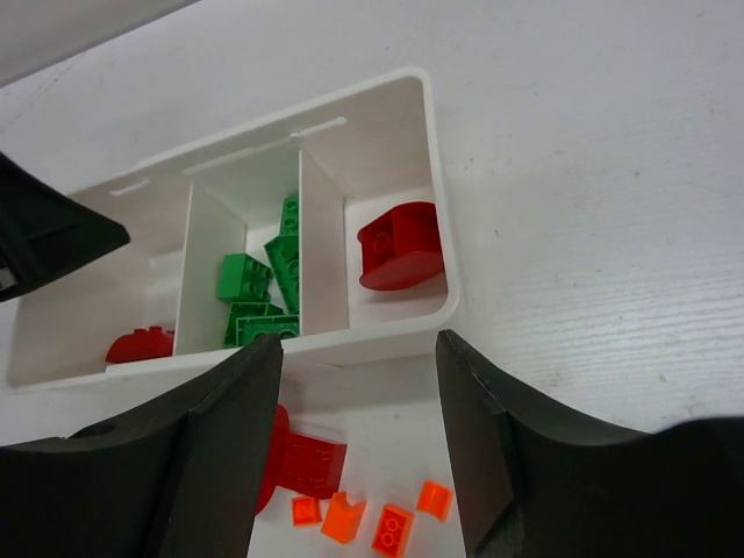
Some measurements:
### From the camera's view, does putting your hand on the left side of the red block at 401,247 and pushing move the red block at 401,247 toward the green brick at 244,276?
no

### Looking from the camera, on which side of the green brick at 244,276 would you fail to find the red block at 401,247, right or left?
left

